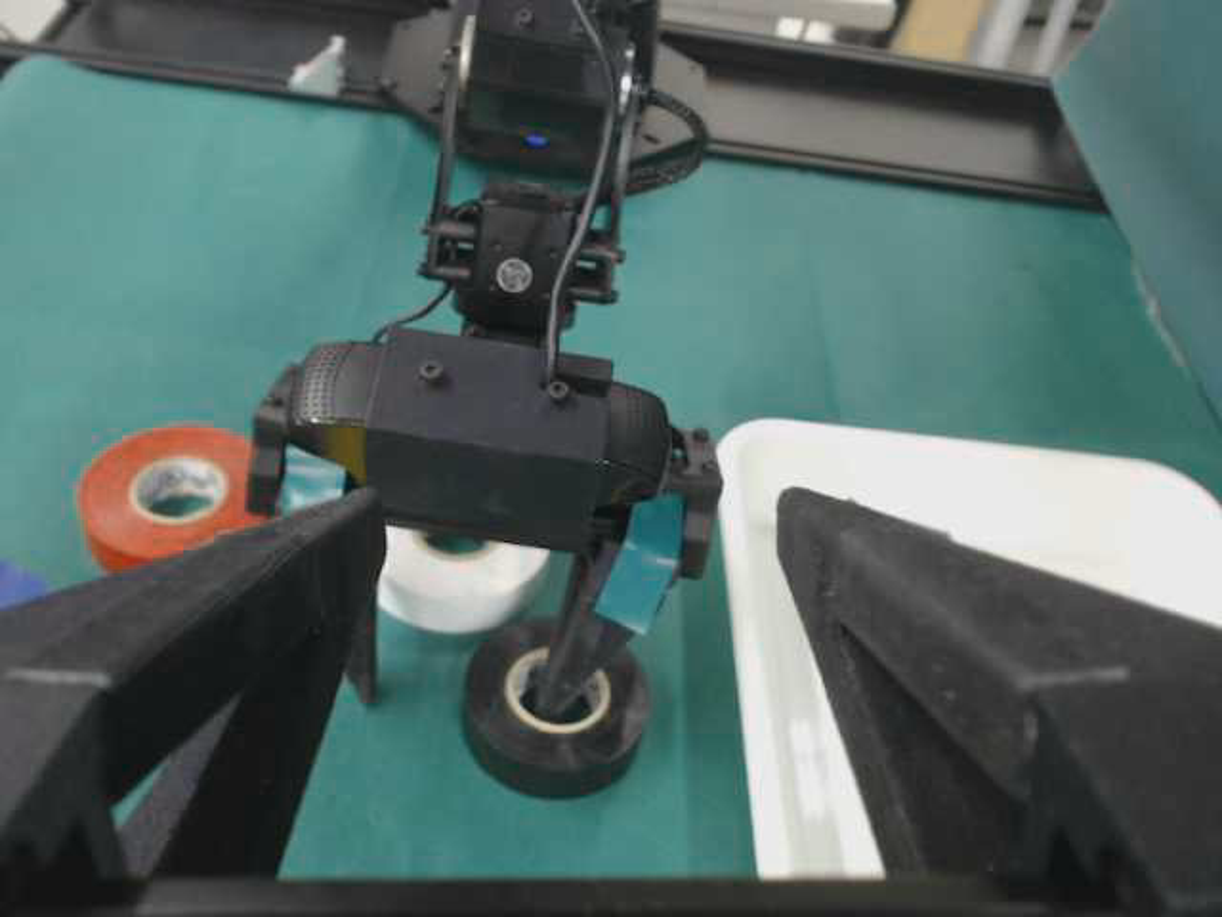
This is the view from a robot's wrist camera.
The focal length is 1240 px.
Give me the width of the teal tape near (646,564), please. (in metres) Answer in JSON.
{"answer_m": 0.017}

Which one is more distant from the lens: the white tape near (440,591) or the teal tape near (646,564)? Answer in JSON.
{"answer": "white tape"}

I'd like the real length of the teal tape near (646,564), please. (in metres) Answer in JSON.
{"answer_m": 0.040}

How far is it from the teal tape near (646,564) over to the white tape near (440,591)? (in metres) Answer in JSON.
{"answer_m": 0.115}

